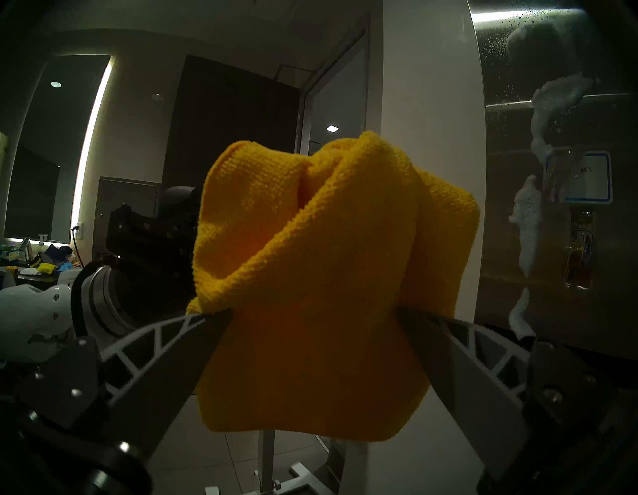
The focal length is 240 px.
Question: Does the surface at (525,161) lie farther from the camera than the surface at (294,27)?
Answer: No

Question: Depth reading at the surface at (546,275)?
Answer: Around 23.6cm

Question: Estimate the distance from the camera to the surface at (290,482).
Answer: Around 97.3cm

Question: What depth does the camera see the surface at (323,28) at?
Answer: Around 148.0cm

